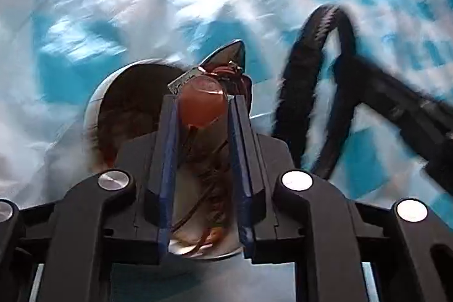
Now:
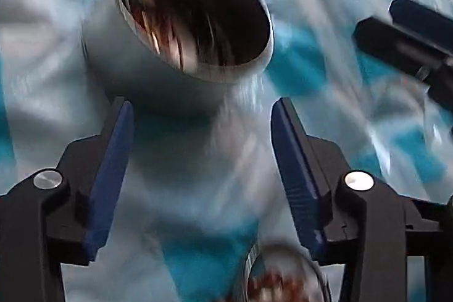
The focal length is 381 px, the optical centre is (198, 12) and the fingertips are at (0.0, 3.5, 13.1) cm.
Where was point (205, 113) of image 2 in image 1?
[191, 275]
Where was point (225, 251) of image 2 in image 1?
out of view
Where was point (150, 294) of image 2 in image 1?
out of view
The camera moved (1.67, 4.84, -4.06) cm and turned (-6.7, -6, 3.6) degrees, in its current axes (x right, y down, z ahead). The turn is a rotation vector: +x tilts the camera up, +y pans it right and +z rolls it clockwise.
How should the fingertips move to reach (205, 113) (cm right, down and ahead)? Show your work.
In image 1: (191, 275)
Lens distortion: too large to triangulate
Depth: about 20.8 cm
Right of the camera: about 0.4 cm
Down from the camera: about 5.7 cm
From the fingertips = (right, down, depth) - fingertips = (0.4, 5.7, 20.8) - (0.0, 3.5, 13.1) = (0.4, 2.2, 7.7) cm
Between the fingers? no
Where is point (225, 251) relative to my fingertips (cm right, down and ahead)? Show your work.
In image 1: out of view, so can't triangulate
Depth: about 16.6 cm
Right of the camera: about 1.4 cm
Down from the camera: about 12.2 cm
From the fingertips = (right, down, depth) - fingertips = (1.4, 12.2, 16.6) - (0.0, 3.5, 13.1) = (1.4, 8.7, 3.5) cm
Between the fingers? no
